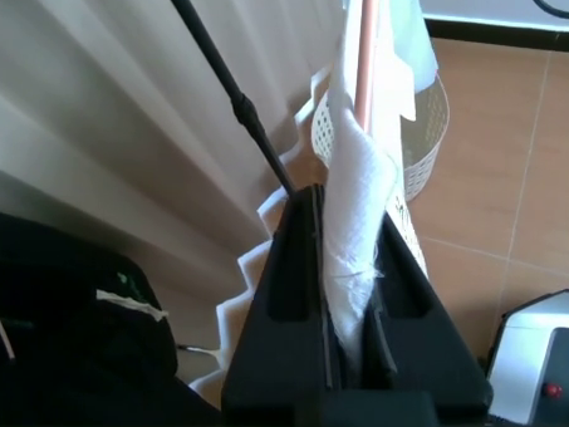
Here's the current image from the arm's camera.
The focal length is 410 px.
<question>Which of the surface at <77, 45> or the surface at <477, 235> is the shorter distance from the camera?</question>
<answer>the surface at <77, 45></answer>
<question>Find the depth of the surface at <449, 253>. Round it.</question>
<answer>4 feet</answer>
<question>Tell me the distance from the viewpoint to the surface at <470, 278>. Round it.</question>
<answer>4 feet</answer>
